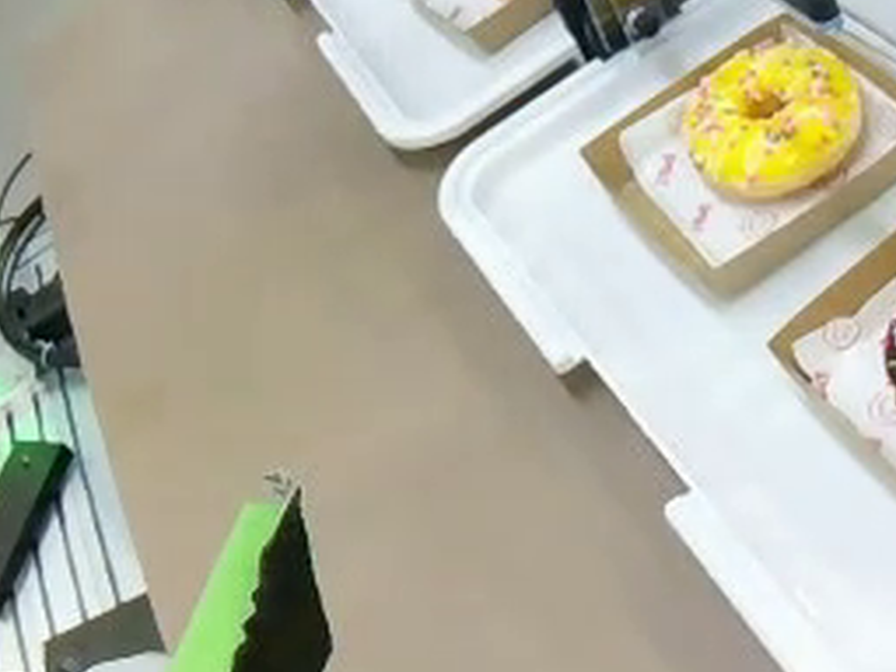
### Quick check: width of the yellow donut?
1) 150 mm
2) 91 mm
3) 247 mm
2

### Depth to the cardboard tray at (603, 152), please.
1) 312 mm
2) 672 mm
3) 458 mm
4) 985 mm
2

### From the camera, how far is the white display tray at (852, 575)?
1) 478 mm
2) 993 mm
1

